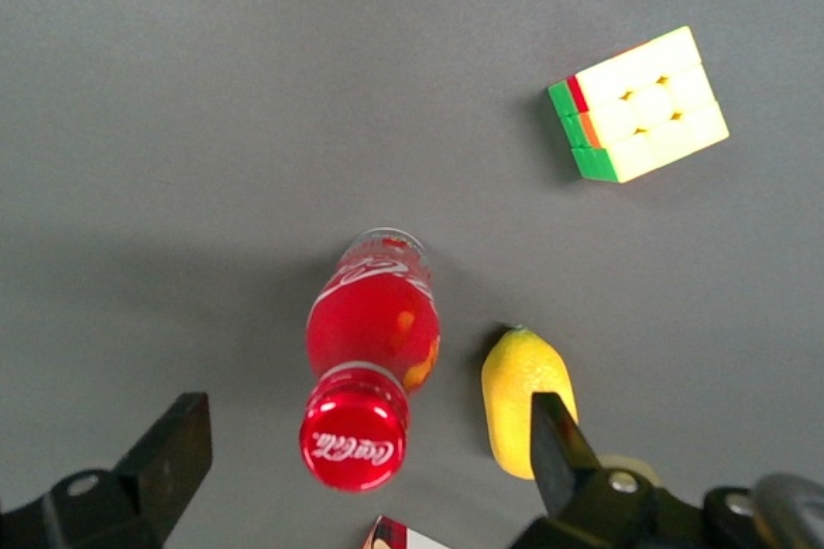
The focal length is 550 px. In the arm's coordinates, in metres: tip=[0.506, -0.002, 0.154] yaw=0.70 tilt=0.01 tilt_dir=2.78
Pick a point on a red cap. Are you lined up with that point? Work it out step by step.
Red cap: pixel (353, 436)
Where the gripper would land: (364, 401)
Offset right in the image ≈ -0.001 m
Offset up in the image ≈ 0.000 m
Image right, in the arm's axes = (cos(yaw), sin(yaw)) = (cos(0.70), sin(0.70)) = (0.765, 0.644)
Image up, in the arm's axes = (-sin(yaw), cos(yaw)) = (-0.644, 0.765)
Move = offset right × image right + offset up × image up = -0.001 × (0.765, 0.644) + 0.000 × (-0.644, 0.765) = (-0.001, -0.001) m
New position = tip + move = (0.506, -0.002) + (-0.001, -0.001) = (0.505, -0.003) m
Length of the move = √((-0.001)² + (-0.001)²) = 0.001 m
Lined up (within 0.02 m)? 0.001 < 0.02, so yes
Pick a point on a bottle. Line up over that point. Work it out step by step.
Bottle: pixel (371, 340)
Where the gripper would land: (364, 401)
Offset right in the image ≈ 0.001 m
Offset up in the image ≈ 0.011 m
Image right, in the arm's axes = (cos(yaw), sin(yaw)) = (cos(0.70), sin(0.70)) = (0.765, 0.644)
Image up, in the arm's axes = (-sin(yaw), cos(yaw)) = (-0.644, 0.765)
Move = offset right × image right + offset up × image up = 0.001 × (0.765, 0.644) + 0.011 × (-0.644, 0.765) = (-0.006, 0.009) m
New position = tip + move = (0.506, -0.002) + (-0.006, 0.009) = (0.500, 0.007) m
Length of the move = √((-0.006)² + 0.009²) = 0.011 m
Lined up already (within 0.02 m)? 0.011 < 0.02, so yes
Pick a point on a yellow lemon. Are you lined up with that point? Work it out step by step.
Yellow lemon: pixel (522, 366)
Where the gripper would land: (364, 401)
Offset right in the image ≈ 0.073 m
Offset up in the image ≈ -0.043 m (measured parallel to the ground, though from here the point appears above the landing spot)
Image right, in the arm's axes = (cos(yaw), sin(yaw)) = (cos(0.70), sin(0.70)) = (0.765, 0.644)
Image up, in the arm's axes = (-sin(yaw), cos(yaw)) = (-0.644, 0.765)
Move = offset right × image right + offset up × image up = 0.073 × (0.765, 0.644) + (-0.043) × (-0.644, 0.765) = (0.084, 0.014) m
New position = tip + move = (0.506, -0.002) + (0.084, 0.014) = (0.590, 0.012) m
Length of the move = √(0.084² + 0.014²) = 0.085 m
Lined up (within 0.02 m)? 0.085 ≥ 0.02, so no
